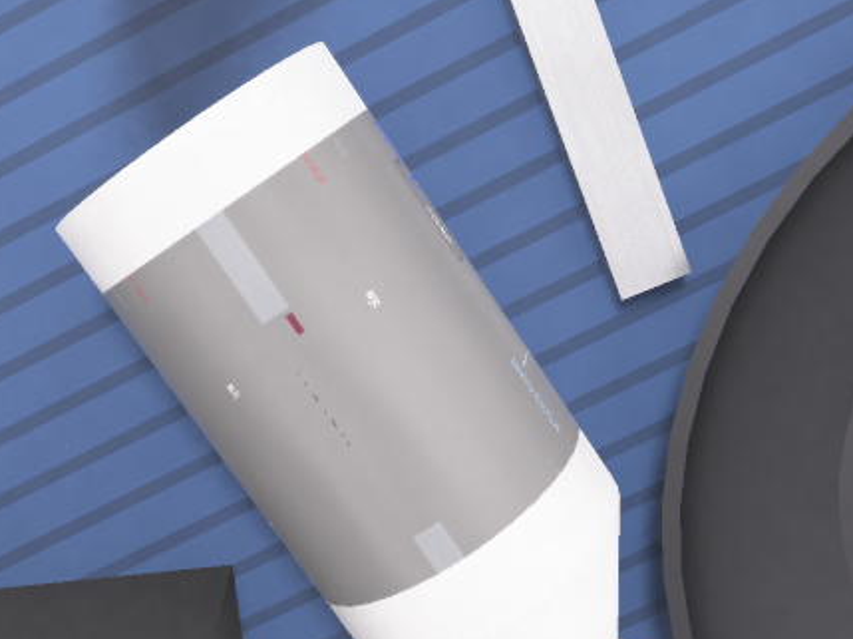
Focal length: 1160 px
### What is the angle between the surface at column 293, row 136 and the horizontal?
About 36°.

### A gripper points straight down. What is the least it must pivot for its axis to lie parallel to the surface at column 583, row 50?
About 90°.

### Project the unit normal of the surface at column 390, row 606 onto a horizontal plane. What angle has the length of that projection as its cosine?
About 59°.

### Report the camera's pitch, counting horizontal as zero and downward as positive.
About 80°.

